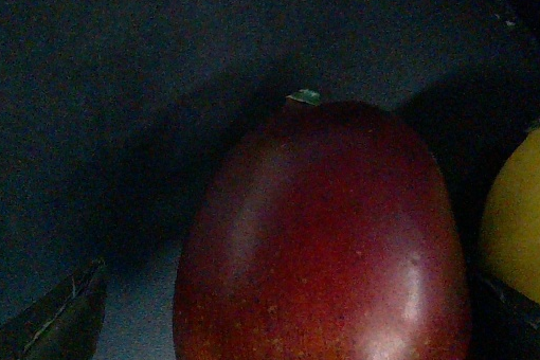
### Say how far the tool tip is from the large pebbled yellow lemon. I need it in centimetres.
roughly 5.7 cm

